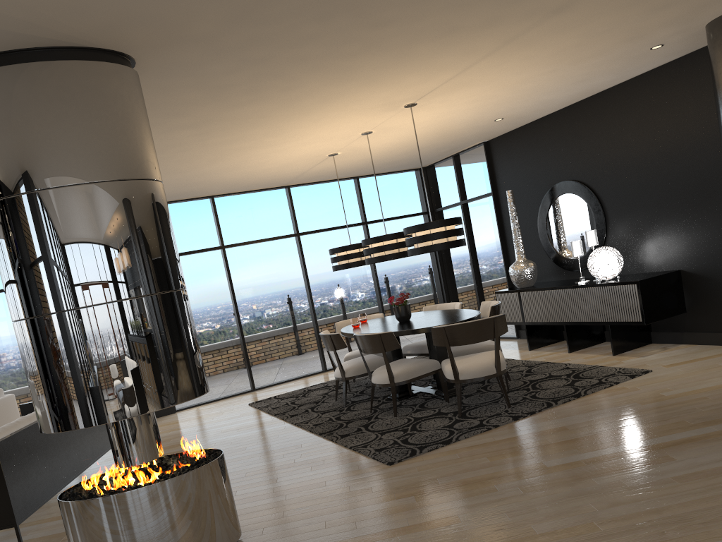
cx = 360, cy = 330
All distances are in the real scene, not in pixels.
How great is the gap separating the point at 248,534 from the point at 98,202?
2.03m

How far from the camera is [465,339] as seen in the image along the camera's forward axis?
16.9ft

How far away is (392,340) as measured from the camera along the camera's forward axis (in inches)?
218

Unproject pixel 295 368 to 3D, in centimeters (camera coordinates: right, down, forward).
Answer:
(-95, 55, 899)

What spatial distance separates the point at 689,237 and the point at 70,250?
5.55 m

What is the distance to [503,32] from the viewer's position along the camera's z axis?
4100mm

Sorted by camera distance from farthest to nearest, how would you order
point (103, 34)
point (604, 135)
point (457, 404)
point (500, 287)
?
point (500, 287) > point (604, 135) > point (457, 404) > point (103, 34)

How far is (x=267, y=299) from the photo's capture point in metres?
8.80

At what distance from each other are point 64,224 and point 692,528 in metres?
3.25

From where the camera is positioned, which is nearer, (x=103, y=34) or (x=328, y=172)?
(x=103, y=34)

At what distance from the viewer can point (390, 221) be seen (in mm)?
9593

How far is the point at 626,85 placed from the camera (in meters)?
6.32

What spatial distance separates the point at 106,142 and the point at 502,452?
306 cm

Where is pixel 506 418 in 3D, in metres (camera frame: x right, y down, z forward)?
(1.16, 0.70, 4.96)

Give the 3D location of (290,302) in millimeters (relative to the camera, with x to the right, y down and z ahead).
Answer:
(-1009, -407, 8950)

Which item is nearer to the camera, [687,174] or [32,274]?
[32,274]

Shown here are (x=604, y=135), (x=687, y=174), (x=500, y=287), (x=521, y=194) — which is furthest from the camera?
(x=500, y=287)

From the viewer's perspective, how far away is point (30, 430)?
4543 mm

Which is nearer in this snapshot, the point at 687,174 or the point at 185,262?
the point at 687,174

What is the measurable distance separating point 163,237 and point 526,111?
5.02m

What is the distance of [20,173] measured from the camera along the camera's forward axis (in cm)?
299

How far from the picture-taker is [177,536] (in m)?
3.26

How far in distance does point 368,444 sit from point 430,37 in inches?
117
